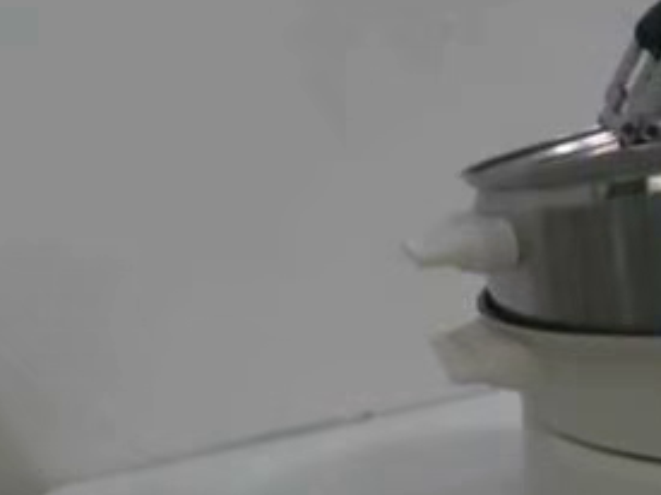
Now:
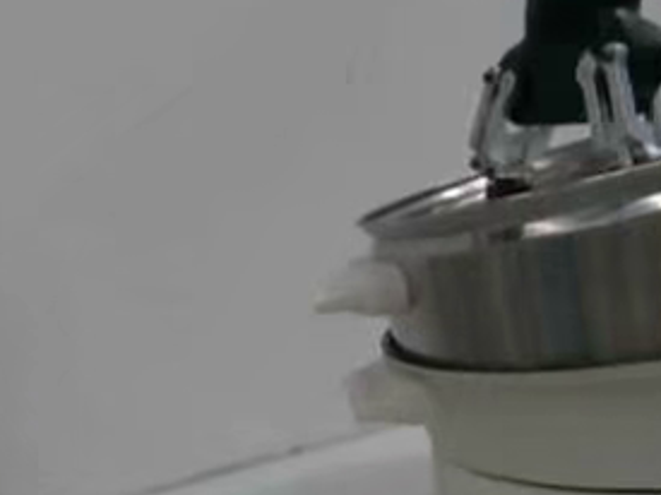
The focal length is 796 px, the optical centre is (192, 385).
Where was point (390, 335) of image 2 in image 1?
[487, 293]
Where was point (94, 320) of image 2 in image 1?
[166, 271]
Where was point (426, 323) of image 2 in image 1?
[533, 281]
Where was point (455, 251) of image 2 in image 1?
[570, 203]
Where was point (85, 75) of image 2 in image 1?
[168, 16]
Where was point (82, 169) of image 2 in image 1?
[161, 114]
